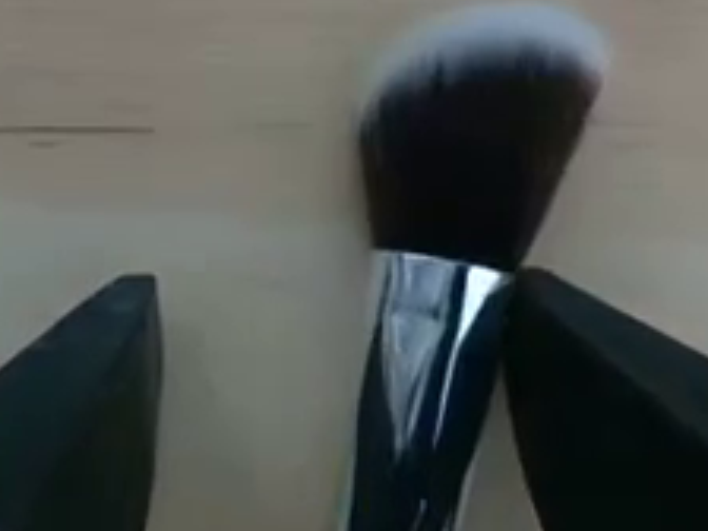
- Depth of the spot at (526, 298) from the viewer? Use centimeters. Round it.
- about 10 centimeters
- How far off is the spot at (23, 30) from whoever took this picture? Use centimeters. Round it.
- about 10 centimeters
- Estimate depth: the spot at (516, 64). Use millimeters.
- about 104 millimeters
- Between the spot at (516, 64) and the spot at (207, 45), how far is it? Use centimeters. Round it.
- about 3 centimeters
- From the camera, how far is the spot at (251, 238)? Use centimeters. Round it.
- about 11 centimeters
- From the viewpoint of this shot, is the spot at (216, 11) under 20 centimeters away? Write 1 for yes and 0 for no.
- 1
